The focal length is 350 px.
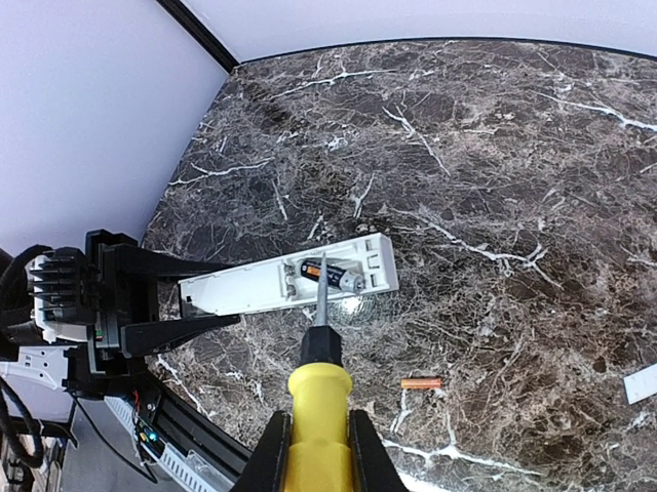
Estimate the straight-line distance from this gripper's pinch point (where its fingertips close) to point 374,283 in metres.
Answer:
0.10

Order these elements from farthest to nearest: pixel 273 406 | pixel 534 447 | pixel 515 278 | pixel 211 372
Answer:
pixel 211 372 → pixel 273 406 → pixel 515 278 → pixel 534 447

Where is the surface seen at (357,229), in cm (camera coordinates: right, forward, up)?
(5.0, 45.5, 2.3)

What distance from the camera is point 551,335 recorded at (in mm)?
300

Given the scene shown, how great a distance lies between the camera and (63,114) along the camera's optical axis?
1.733 feet

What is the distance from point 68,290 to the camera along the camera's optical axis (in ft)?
0.43

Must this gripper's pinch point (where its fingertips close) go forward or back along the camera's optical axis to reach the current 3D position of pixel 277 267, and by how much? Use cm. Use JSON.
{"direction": "forward", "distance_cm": 10.8}

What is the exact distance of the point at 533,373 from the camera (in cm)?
29.6

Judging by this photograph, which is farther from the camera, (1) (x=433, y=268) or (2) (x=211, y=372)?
(2) (x=211, y=372)

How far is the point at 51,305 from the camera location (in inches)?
4.98

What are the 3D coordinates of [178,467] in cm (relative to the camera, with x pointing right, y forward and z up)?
(-21.8, 44.1, -34.3)

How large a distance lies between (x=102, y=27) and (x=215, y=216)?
494mm

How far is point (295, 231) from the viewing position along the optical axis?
50.3 centimetres

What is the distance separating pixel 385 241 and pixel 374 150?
13.37 inches

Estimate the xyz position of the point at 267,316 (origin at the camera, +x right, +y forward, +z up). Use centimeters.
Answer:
(-7.0, 47.2, -9.5)

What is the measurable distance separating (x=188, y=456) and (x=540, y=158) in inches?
25.19

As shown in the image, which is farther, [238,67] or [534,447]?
[238,67]

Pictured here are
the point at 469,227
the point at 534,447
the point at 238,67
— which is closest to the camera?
the point at 534,447

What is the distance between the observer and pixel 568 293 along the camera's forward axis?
305 millimetres

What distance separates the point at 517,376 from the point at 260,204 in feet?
1.44

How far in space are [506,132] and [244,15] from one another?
60.2 cm

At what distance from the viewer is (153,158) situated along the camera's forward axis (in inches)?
28.45

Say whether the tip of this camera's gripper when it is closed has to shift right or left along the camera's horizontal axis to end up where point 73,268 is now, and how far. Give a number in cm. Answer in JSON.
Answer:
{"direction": "left", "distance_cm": 11.3}

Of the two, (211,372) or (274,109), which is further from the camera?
(274,109)

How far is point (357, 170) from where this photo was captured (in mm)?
491

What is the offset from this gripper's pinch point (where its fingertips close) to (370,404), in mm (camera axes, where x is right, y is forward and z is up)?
(57, 271, -125)

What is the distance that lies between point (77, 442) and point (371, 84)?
957 mm
